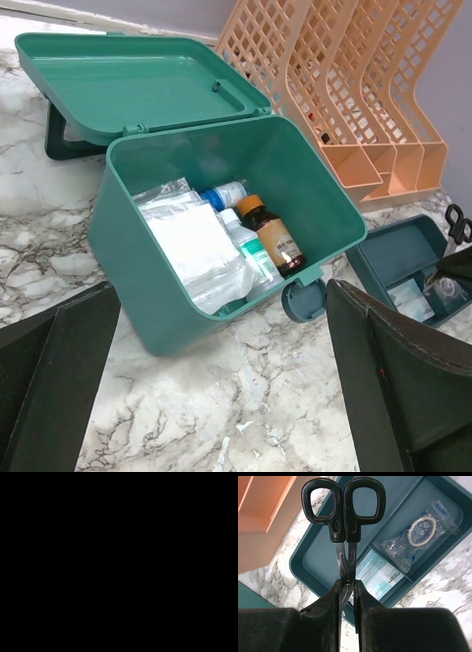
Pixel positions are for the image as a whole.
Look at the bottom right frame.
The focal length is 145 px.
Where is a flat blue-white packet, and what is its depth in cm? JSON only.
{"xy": [379, 573], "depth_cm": 20.7}
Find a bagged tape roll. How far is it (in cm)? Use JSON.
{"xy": [421, 531], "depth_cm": 17.8}
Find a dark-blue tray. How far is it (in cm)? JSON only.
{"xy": [311, 567], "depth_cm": 23.8}
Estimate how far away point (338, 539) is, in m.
0.119
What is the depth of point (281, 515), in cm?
19.5
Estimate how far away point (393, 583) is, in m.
0.207
